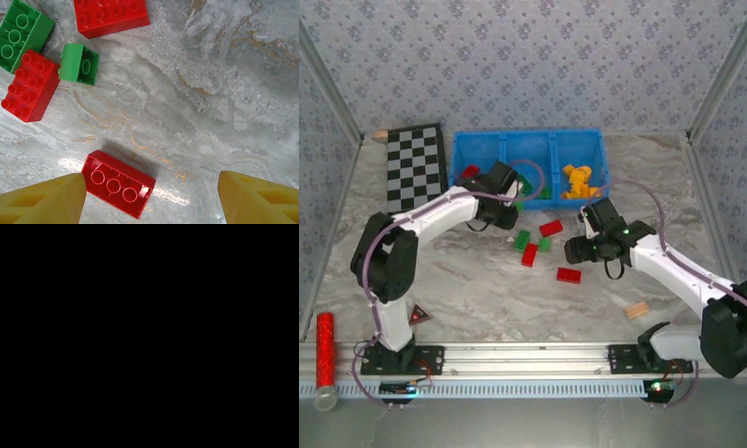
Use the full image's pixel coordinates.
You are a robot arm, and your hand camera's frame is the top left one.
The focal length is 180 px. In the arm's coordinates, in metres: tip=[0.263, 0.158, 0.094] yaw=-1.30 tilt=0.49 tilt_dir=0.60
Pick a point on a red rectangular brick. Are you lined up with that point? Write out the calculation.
Red rectangular brick: at (119, 183)
Spot straight below the gripper: (166, 151)
Offset right in the image: about -0.039 m
Offset up in the image: about -0.024 m
Image right, in the arm's axes = (cos(yaw), sin(yaw)) = (cos(-1.30), sin(-1.30)) = (0.267, -0.964)
Image up, in the arm's axes = (-sin(yaw), cos(yaw)) = (0.964, 0.267)
Move = offset right * image right + offset up * image up = -0.039 * (0.267, -0.964) + (-0.024) * (0.964, 0.267) = (-0.034, 0.031) m
New position = tip + move = (0.263, 0.158) + (-0.034, 0.031) = (0.229, 0.189) m
Distance to move = sqrt((-0.034)^2 + 0.031^2) = 0.046 m
Lined up (within 0.02 m)? 0.046 >= 0.02, so no
